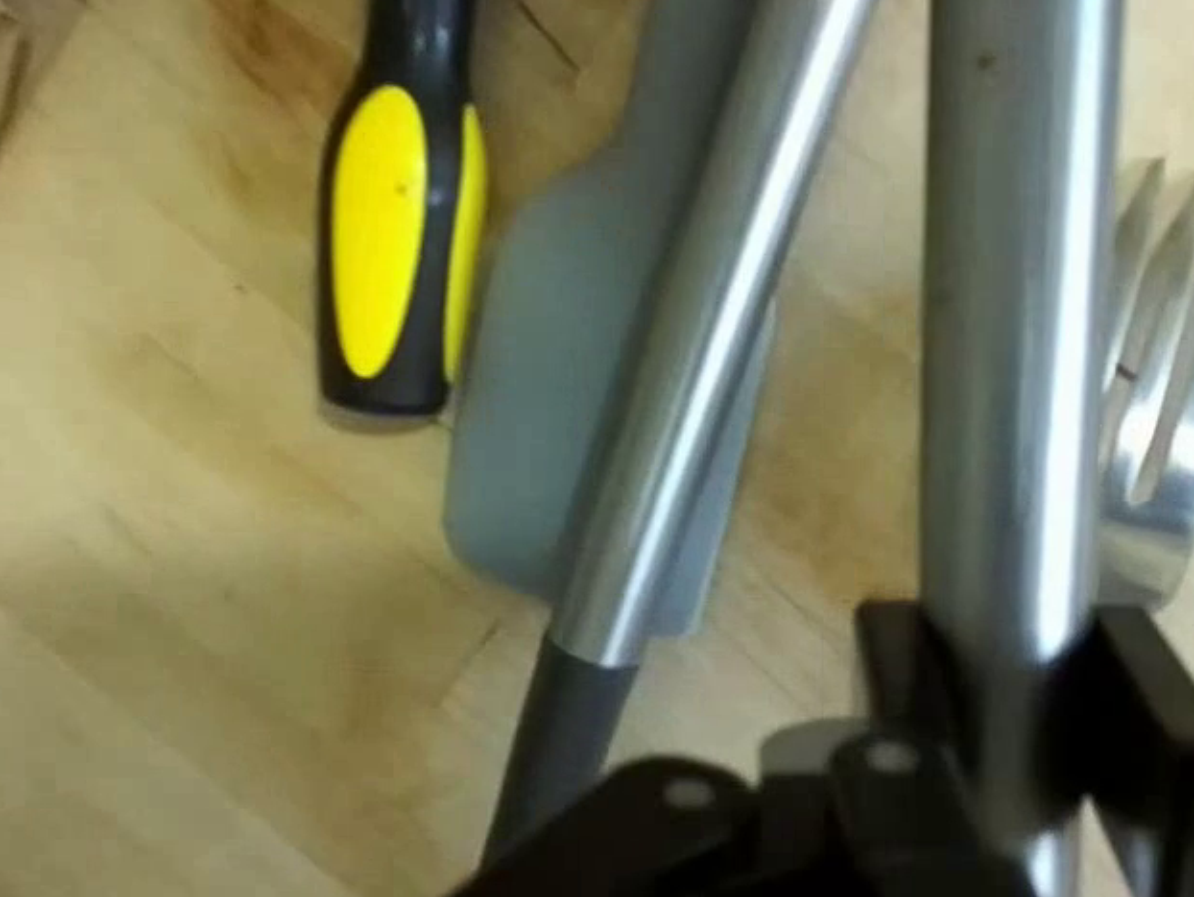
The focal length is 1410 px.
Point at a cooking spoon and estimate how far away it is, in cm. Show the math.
Pixel: (1026, 279)
Edges: (924, 381), (1103, 387)
Size in pixels = √((1103 - 924)² + (387 - 381)²) = 179 px
True size ≈ 1.9 cm
Depth = focal length × true size / size in pixels = 1410 × 1.9 / 179 = 15.0 cm
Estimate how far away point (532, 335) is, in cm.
25.7
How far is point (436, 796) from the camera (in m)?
0.28
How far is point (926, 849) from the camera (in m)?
0.11
